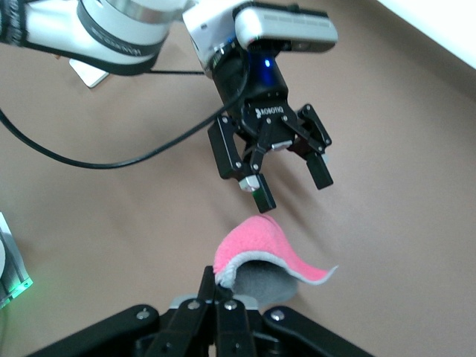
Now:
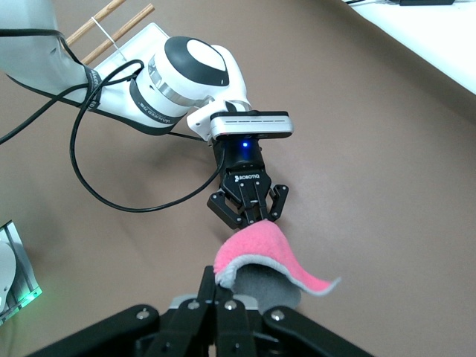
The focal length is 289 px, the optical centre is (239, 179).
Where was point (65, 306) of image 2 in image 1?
[57, 296]
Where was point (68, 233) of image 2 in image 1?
[58, 222]
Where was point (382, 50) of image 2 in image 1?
[384, 26]
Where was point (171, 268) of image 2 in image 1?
[164, 256]
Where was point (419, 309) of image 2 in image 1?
[420, 296]
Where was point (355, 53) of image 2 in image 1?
[356, 29]
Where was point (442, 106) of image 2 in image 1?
[446, 85]
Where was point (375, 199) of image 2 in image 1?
[376, 183]
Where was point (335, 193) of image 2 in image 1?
[334, 178]
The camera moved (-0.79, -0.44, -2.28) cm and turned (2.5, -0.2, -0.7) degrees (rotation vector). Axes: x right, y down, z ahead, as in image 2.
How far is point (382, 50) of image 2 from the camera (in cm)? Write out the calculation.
In image 1: (384, 26)
Lens distortion: small
Without the rotation = (384, 26) rotated by (-2.5, 0.2, 0.7) degrees = (384, 43)
Disparity in y = 43 - 50 = -7 px, too small to triangulate
Depth ≈ 61.1 cm
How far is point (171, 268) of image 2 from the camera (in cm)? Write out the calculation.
In image 1: (164, 256)
Lens distortion: small
Without the rotation = (164, 256) rotated by (-2.5, 0.2, 0.7) degrees = (163, 269)
Disparity in x = 163 - 171 = -8 px, too small to triangulate
Depth ≈ 54.8 cm
